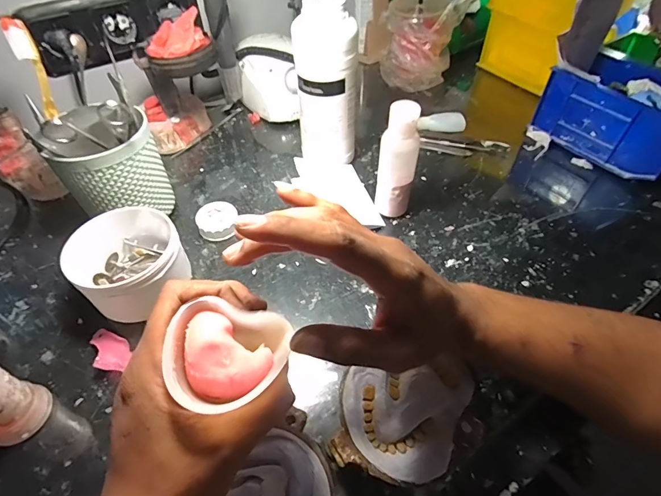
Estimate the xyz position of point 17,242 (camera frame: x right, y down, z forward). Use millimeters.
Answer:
(-337, -6, 409)

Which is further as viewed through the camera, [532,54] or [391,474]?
[532,54]

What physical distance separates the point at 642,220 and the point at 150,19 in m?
0.652

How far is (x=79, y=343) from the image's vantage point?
332 millimetres

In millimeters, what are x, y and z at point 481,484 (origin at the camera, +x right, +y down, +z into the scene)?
(104, 164, 263)

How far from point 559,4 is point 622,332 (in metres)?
0.473

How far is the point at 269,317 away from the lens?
0.684 ft

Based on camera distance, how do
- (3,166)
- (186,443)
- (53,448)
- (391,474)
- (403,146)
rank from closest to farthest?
(186,443), (391,474), (53,448), (403,146), (3,166)

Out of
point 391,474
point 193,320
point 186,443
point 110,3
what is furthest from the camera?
point 110,3

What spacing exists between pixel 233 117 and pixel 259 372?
1.520 feet

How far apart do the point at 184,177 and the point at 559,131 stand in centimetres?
49.2

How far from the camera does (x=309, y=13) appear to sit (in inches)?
14.39

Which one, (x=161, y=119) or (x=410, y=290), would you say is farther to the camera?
(x=161, y=119)

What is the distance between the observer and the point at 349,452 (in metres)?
0.250

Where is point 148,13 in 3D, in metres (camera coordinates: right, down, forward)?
(-0.242, -0.311, 0.505)

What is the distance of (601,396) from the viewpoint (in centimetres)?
25.6

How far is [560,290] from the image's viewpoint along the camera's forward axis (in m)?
0.364

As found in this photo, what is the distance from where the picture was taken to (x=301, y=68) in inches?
15.68

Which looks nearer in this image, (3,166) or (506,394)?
(506,394)

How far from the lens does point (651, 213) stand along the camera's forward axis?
423 mm

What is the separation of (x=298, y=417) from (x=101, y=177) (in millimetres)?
273

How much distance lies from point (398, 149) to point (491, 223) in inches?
5.55

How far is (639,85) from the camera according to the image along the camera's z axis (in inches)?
17.77
